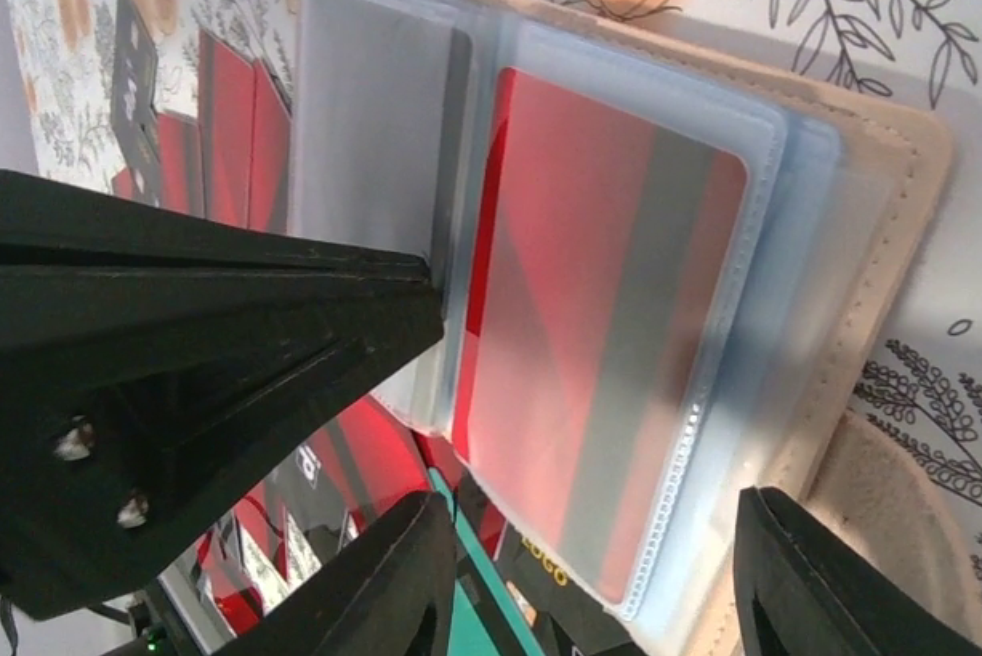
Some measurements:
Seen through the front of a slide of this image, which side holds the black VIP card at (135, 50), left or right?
Left.
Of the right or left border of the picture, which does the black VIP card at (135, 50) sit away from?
Right.
